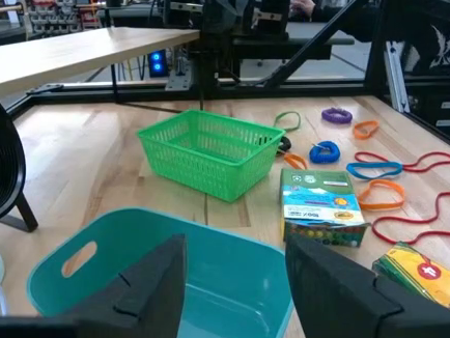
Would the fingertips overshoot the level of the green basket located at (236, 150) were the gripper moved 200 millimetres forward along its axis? No
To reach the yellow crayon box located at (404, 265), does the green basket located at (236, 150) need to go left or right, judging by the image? right
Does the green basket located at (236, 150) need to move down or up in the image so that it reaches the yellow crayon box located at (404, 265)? down
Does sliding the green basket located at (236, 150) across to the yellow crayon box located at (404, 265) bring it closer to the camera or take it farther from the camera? closer
